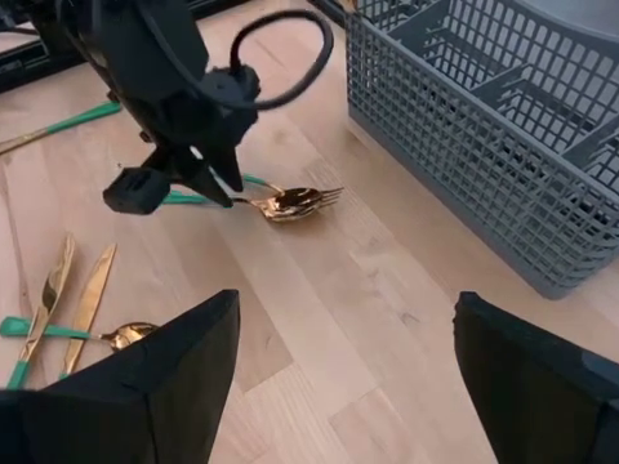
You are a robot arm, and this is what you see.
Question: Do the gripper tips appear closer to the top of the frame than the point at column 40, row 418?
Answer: yes

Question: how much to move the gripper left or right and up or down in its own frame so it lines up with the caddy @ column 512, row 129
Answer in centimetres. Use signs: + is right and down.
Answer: +12.8, -2.4

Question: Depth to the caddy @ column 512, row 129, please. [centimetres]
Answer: 28.3

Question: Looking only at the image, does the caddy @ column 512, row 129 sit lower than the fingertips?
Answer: no

